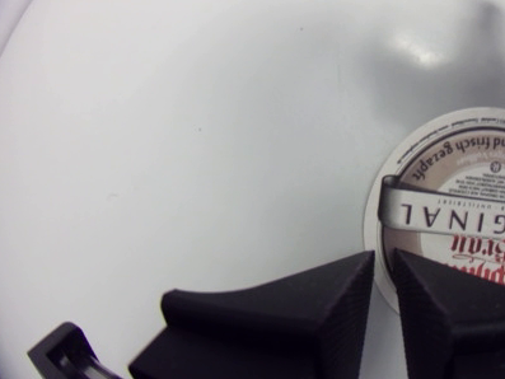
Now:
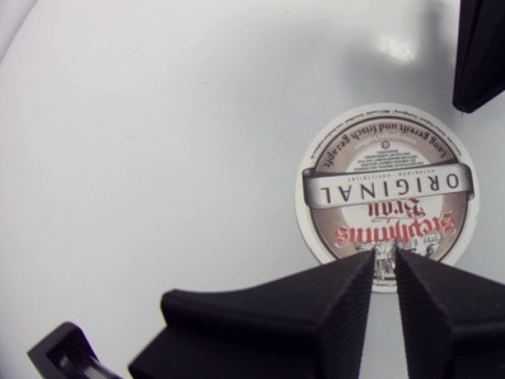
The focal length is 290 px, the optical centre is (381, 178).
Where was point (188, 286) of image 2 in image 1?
hidden
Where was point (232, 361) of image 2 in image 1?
on the gripper
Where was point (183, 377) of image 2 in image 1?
on the gripper
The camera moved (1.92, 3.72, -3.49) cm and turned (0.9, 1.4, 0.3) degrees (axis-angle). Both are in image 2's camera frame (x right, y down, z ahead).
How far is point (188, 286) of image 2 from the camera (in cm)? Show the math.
Match in image 1: hidden, so can't triangulate
Estimated depth ≈ 12.4 cm
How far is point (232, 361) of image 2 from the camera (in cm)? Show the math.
Match in image 1: it moves with the camera, so can't triangulate
Estimated depth ≈ 4.6 cm
